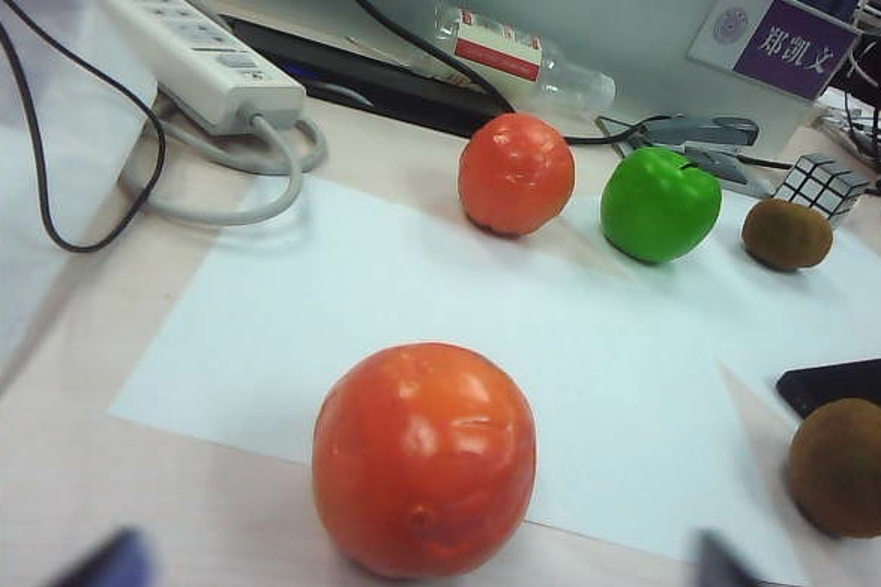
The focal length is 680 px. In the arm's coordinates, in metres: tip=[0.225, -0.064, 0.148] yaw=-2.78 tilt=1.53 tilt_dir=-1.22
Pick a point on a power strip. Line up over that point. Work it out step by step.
Power strip: pixel (185, 42)
Spot straight below the gripper: below the image
Gap right in the image ≈ -0.156 m
Gap up in the image ≈ 0.352 m
Image right, in the arm's axes = (cos(yaw), sin(yaw)) = (cos(-2.78), sin(-2.78)) = (-0.935, -0.354)
Image up, in the arm's axes = (-sin(yaw), cos(yaw)) = (0.354, -0.935)
Move = gap right · image right + gap up · image up = -0.156 · (-0.935, -0.354) + 0.352 · (0.354, -0.935) = (0.270, -0.274) m
Goal = tip + move = (0.225, -0.064) + (0.270, -0.274) = (0.495, -0.338) m
Length of the move = √(0.270² + (-0.274)²) = 0.385 m
Lined up before moving (within 0.02 m)? 0.385 ≥ 0.02, so no
